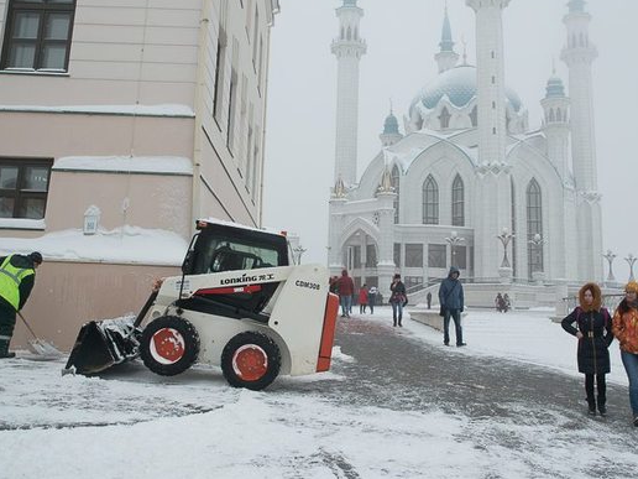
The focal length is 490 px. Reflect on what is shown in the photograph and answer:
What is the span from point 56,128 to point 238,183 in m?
5.66

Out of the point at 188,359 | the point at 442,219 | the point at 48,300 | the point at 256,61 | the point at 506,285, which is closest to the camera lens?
the point at 188,359

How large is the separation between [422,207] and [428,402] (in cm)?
5463

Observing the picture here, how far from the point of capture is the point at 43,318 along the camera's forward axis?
8.22 meters

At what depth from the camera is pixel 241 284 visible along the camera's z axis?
19.7ft

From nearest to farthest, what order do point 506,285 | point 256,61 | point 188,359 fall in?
point 188,359 → point 256,61 → point 506,285

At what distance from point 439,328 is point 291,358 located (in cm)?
1200

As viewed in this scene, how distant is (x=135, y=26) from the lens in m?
9.26

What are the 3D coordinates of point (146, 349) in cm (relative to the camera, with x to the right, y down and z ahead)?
(-213, 136, 589)

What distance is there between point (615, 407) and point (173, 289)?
19.2 ft

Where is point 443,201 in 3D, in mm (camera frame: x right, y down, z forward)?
(14506, -4495, 58598)

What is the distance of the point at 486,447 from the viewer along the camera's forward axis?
13.7 ft

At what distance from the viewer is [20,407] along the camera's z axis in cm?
414

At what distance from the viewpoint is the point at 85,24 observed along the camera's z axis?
921cm

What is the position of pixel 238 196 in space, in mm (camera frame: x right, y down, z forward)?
(-2351, -1250, 14000)

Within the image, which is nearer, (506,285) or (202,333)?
(202,333)

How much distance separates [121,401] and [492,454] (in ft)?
11.2

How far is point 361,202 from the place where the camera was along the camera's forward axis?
2210 inches

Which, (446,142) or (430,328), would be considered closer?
(430,328)

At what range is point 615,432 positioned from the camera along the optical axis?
5.19 metres

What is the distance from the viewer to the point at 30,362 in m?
6.87

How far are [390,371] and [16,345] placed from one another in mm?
6394

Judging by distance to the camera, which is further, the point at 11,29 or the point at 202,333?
the point at 11,29
